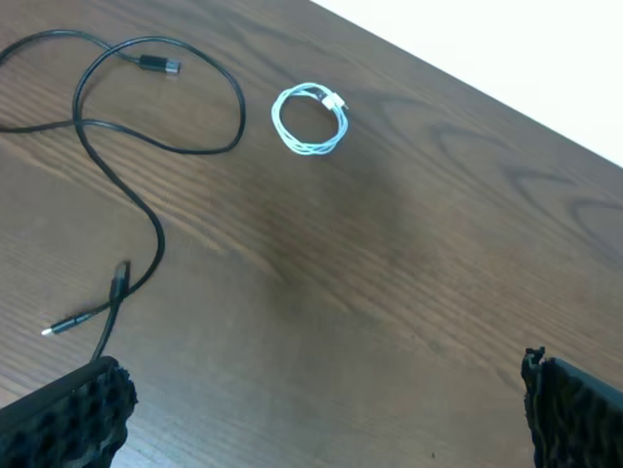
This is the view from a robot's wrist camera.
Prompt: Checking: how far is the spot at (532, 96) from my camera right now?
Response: around 52.9 centimetres

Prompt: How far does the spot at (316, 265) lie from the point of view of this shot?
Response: around 42.7 centimetres

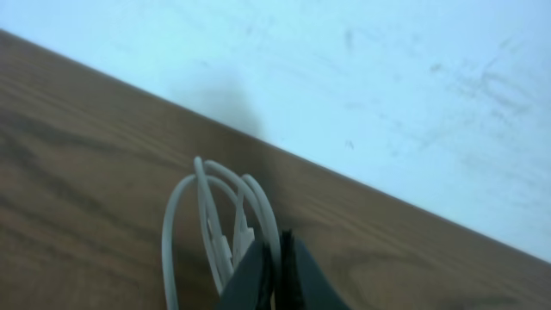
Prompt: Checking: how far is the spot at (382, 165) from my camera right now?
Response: around 28.5 centimetres

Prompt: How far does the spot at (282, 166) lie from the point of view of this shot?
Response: around 28.3 centimetres

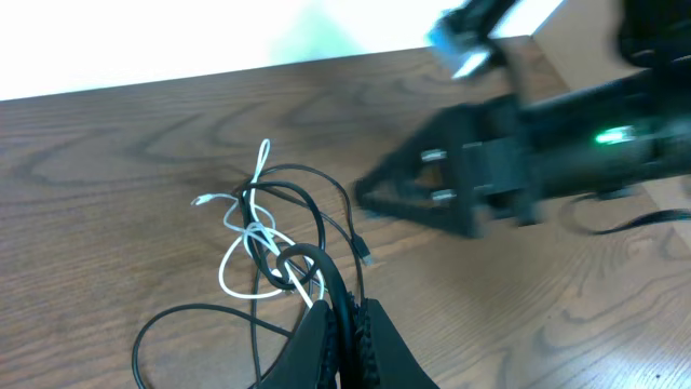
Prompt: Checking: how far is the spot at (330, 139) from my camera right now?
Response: around 53.5 centimetres

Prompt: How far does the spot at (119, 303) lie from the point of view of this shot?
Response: around 36.0 centimetres

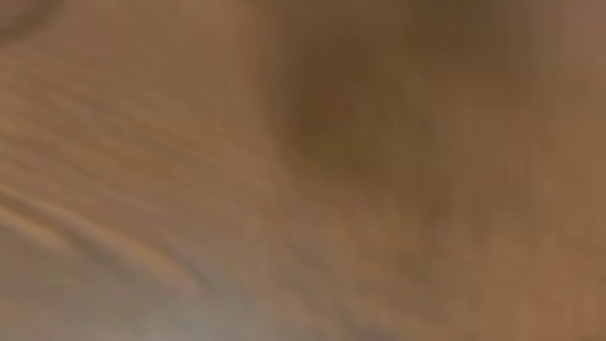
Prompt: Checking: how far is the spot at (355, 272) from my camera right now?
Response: around 26.4 centimetres

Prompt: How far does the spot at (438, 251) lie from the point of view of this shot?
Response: around 26.6 centimetres

